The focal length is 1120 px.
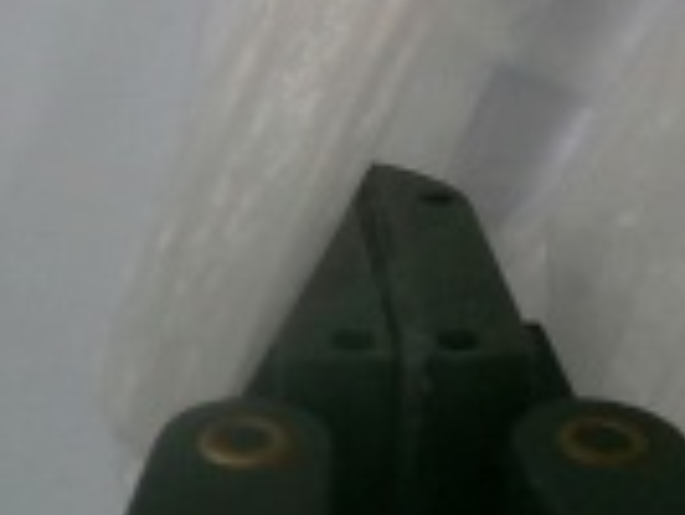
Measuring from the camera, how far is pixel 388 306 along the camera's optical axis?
90 mm

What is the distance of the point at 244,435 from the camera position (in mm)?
76

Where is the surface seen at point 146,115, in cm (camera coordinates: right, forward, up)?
(-2.6, 14.5, 1.9)

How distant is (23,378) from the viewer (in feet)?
0.454

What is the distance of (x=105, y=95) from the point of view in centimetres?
14.5

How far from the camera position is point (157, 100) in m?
0.146

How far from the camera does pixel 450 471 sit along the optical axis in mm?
82

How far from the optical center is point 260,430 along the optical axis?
7.6 cm

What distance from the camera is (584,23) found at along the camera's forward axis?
0.150m

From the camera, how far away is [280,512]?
68 mm

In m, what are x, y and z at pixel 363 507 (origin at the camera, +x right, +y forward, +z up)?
(0.001, 0.083, -0.018)

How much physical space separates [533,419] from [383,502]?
0.043 feet

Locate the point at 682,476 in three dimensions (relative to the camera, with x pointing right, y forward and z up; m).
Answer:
(0.021, 0.072, -0.013)
